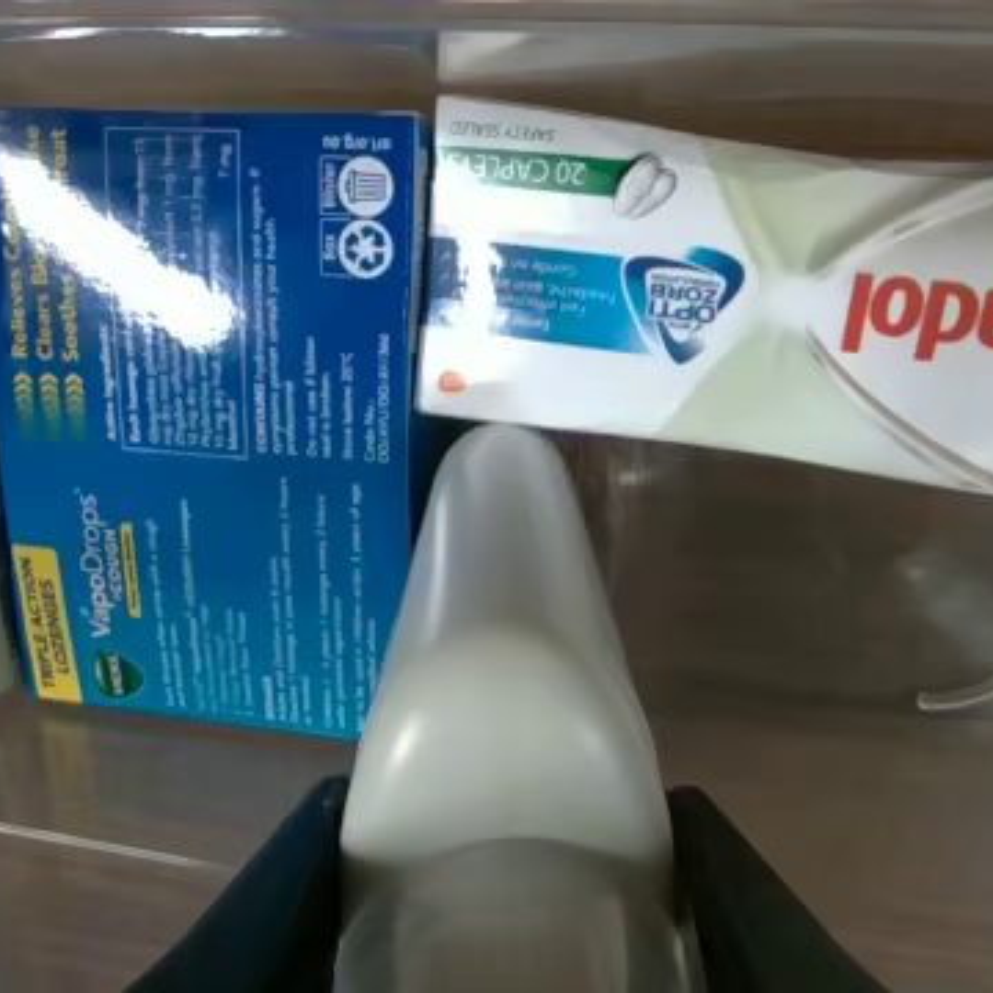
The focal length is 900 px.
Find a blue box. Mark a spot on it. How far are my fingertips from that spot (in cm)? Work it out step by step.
Where the fingertips would meet: at (530, 822), depth ~ 9.5 cm
Blue box: at (194, 238), depth ~ 14.4 cm
Ahead = object depth - fingertip depth = 14.4 - 9.5 = 4.9 cm
Right of the fingertips ~ -5.4 cm
Down from the fingertips ~ -7.6 cm
Distance = sqrt(ahead**2 + right**2 + down**2) = sqrt(4.9**2 + (-5.4)**2 + (-7.6)**2) = 10.5 cm
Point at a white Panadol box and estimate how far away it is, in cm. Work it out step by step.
Pixel: (936, 321)
Edges: (821, 461), (851, 162)
Span in pixels = sqrt((851 - 821)**2 + (461 - 162)**2) = 301 px
Real span ~ 4.4 cm
Depth = focal length * real span / span in pixels = 900 * 4.4 / 301 = 13.2 cm
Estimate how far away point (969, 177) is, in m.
0.125
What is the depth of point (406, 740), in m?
0.079
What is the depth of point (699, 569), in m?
0.183
